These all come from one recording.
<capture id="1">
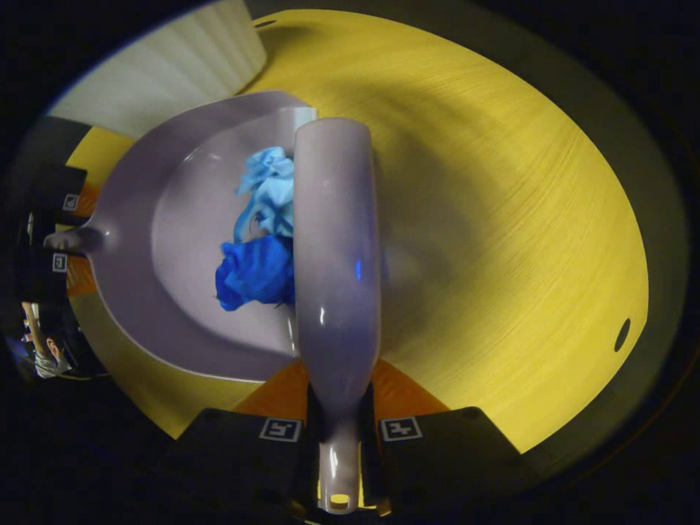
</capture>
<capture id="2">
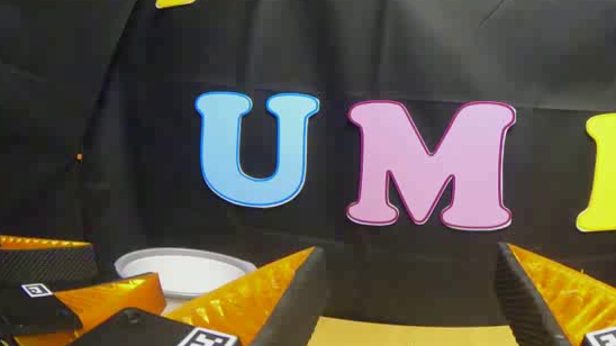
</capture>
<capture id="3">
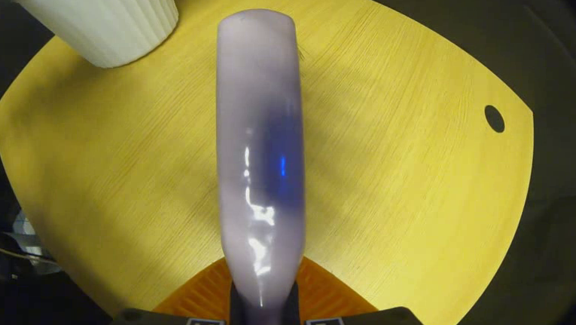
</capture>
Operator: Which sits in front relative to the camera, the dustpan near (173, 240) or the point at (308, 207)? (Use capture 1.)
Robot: The point at (308, 207)
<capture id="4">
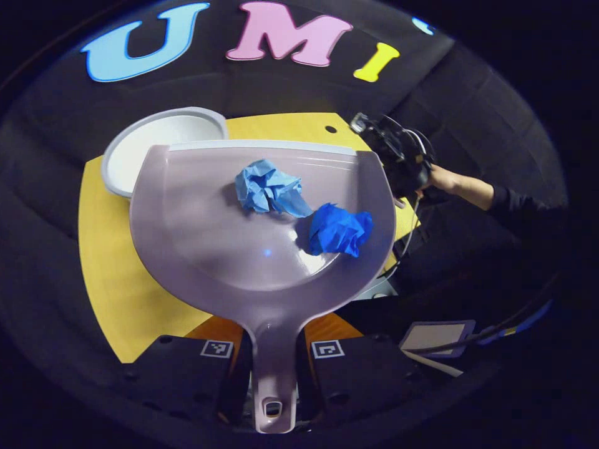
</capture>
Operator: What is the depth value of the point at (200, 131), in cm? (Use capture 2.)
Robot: 83.9 centimetres
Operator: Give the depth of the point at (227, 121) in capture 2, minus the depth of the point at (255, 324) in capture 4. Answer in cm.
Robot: 71.3 centimetres
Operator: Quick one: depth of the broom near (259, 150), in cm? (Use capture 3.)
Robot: 9.3 centimetres
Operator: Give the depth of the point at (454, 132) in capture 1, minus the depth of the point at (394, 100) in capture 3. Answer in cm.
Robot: -12.3 centimetres
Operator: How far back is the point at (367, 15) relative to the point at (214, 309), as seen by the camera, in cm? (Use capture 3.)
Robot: 21.1 centimetres
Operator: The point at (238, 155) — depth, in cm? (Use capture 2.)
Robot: 81.2 centimetres
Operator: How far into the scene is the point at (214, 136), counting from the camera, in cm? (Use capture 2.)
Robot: 82.7 centimetres
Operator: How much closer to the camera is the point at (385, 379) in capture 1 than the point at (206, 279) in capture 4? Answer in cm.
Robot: 2.0 centimetres
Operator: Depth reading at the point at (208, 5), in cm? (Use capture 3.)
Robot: 27.8 centimetres
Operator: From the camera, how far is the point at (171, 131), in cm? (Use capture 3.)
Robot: 23.3 centimetres
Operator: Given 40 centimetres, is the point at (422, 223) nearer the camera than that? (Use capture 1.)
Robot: Yep
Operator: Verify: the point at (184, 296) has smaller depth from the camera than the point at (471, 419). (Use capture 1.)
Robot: Nope
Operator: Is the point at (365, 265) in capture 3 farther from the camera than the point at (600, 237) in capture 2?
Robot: Nope
